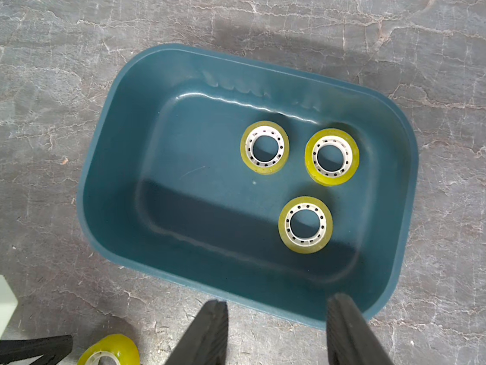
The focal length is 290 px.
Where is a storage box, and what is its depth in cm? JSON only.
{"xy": [183, 183], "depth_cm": 28.5}
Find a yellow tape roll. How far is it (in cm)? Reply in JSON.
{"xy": [120, 350], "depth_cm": 25.5}
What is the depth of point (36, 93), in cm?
31.4
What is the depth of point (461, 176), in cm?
27.2
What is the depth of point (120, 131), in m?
0.265
